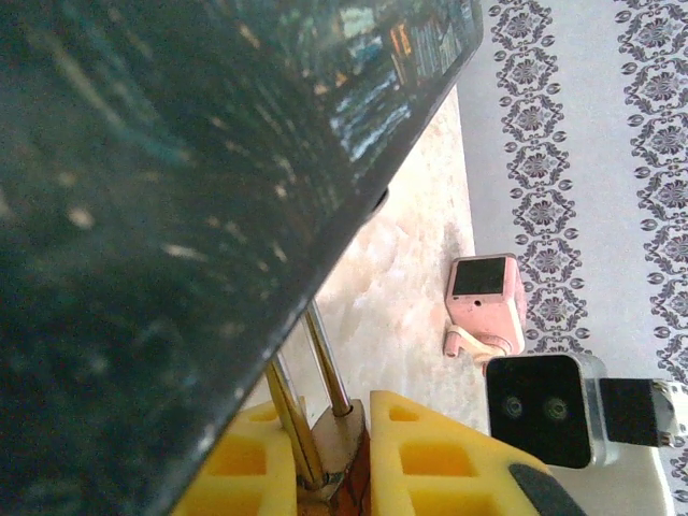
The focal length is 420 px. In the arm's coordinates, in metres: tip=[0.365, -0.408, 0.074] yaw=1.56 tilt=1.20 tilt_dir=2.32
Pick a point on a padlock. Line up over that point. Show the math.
Padlock: pixel (345, 446)
Going straight down, the gripper lands at: (340, 415)
Gap right in the picture ≈ -0.011 m
Gap up in the picture ≈ -0.004 m
Picture right, in the arm's axes = (cos(yaw), sin(yaw)) = (cos(1.56), sin(1.56)) = (0.011, 1.000)
Picture up, in the arm's axes = (-sin(yaw), cos(yaw)) = (-1.000, 0.011)
Move = gap right × picture right + gap up × picture up = -0.011 × (0.011, 1.000) + (-0.004) × (-1.000, 0.011) = (0.004, -0.011) m
Goal = tip + move = (0.365, -0.408) + (0.004, -0.011) = (0.369, -0.419) m
Length of the move = √(0.004² + (-0.011)²) = 0.012 m
Lined up already (within 0.02 m)? 0.012 < 0.02, so yes
